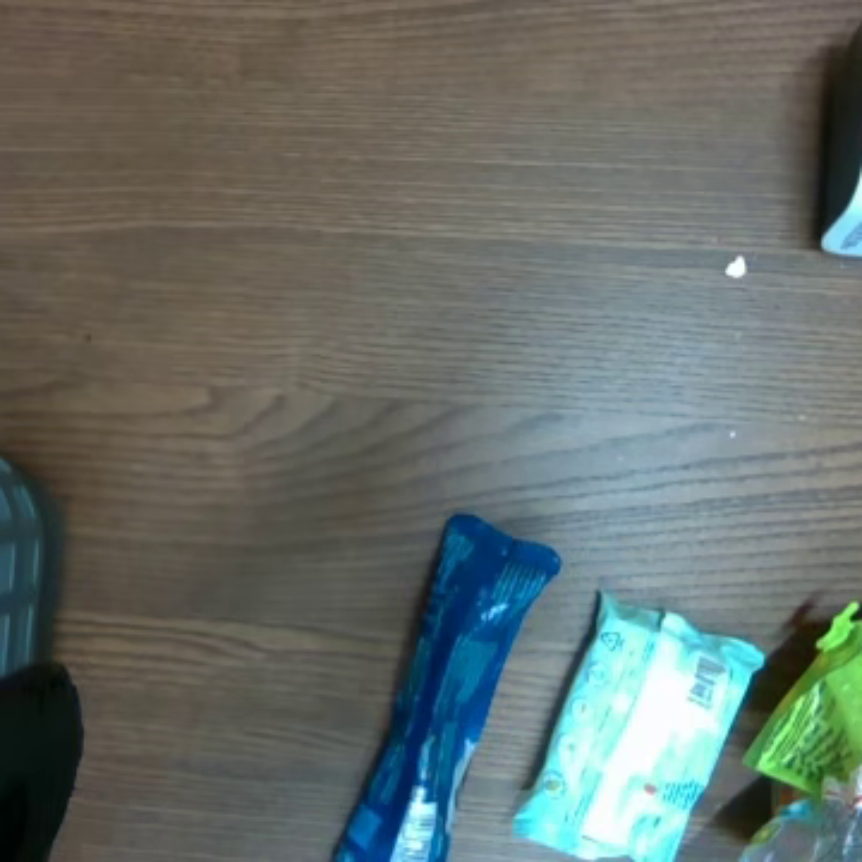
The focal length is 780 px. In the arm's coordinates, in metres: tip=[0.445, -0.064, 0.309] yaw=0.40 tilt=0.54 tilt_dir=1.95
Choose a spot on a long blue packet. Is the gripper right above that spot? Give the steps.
Long blue packet: at (499, 571)
Going straight down, the gripper lands at: (467, 552)
Gap right in the image ≈ 0.015 m
Gap up in the image ≈ -0.008 m
Image right, in the arm's axes = (cos(yaw), sin(yaw)) = (cos(0.40), sin(0.40)) = (0.921, 0.389)
Image up, in the arm's axes = (-sin(yaw), cos(yaw)) = (-0.389, 0.921)
Move = gap right × image right + gap up × image up = 0.015 × (0.921, 0.389) + (-0.008) × (-0.389, 0.921) = (0.017, -0.002) m
Target = tip + move = (0.445, -0.064) + (0.017, -0.002) = (0.462, -0.066) m
Distance to move = √(0.017² + (-0.002)²) = 0.017 m
Lined up (within 0.02 m)? 0.017 < 0.02, so yes
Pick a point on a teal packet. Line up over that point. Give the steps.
Teal packet: at (662, 678)
Going straight down, the gripper lands at: (467, 552)
Gap right in the image ≈ 0.094 m
Gap up in the image ≈ -0.058 m
Image right, in the arm's axes = (cos(yaw), sin(yaw)) = (cos(0.40), sin(0.40)) = (0.921, 0.389)
Image up, in the arm's axes = (-sin(yaw), cos(yaw)) = (-0.389, 0.921)
Move = gap right × image right + gap up × image up = 0.094 × (0.921, 0.389) + (-0.058) × (-0.389, 0.921) = (0.109, -0.017) m
Target = tip + move = (0.445, -0.064) + (0.109, -0.017) = (0.554, -0.081) m
Distance to move = √(0.109² + (-0.017)²) = 0.110 m
Lined up to begin with (within 0.02 m)? 0.110 ≥ 0.02, so no
